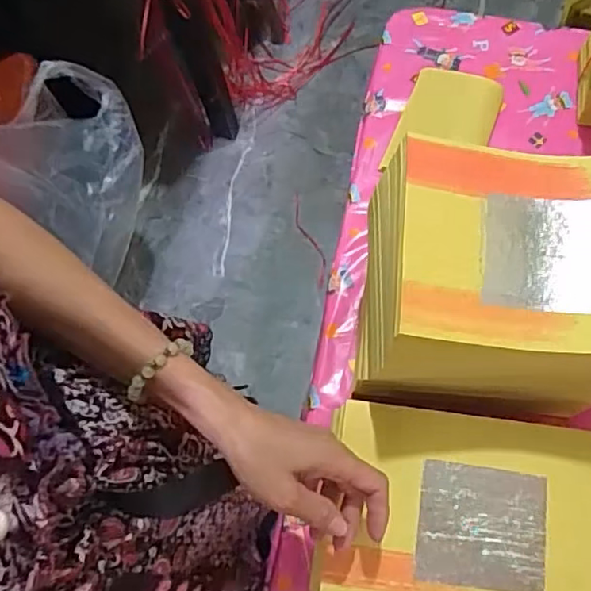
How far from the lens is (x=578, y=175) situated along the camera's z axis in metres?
0.443

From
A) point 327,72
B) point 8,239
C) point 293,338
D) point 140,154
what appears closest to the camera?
point 8,239

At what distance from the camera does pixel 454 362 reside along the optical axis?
18.63 inches

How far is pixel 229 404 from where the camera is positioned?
1.362 feet

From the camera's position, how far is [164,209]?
5.131 feet

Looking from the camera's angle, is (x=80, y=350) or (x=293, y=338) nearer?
(x=80, y=350)

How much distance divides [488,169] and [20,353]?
337mm

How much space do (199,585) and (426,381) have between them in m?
0.239

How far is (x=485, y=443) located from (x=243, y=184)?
118.8cm

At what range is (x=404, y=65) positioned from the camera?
76.6 centimetres

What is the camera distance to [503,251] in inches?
17.00

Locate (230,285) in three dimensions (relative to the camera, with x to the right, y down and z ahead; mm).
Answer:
(-147, -29, 1500)

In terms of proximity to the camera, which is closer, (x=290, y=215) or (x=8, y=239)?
(x=8, y=239)

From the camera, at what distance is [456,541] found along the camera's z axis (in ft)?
1.590

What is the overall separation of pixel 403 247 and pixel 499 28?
0.512 meters

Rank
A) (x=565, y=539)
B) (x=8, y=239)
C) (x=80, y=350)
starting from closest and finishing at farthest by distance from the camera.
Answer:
1. (x=8, y=239)
2. (x=80, y=350)
3. (x=565, y=539)

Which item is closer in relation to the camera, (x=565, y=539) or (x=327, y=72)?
(x=565, y=539)

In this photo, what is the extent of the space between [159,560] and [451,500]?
0.752 ft

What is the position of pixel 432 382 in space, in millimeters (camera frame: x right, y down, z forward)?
(127, 77, 530)

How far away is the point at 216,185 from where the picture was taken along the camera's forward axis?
1.581 meters

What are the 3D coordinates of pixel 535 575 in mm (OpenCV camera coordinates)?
(194, 221, 467)

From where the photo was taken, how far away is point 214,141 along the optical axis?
1.612m

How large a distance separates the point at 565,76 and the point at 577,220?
399mm
